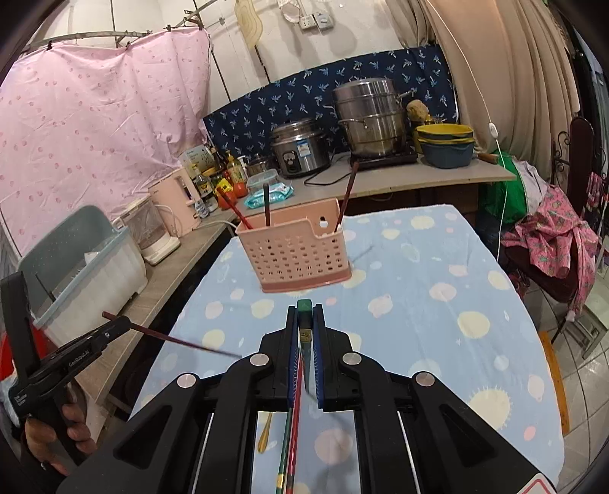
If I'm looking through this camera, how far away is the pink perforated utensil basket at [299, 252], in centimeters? The distance from the camera to the pink perforated utensil basket at [299, 252] is 41.4 centimeters.
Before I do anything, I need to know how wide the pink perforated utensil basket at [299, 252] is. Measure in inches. The breadth of the pink perforated utensil basket at [299, 252] is about 7.0 inches.
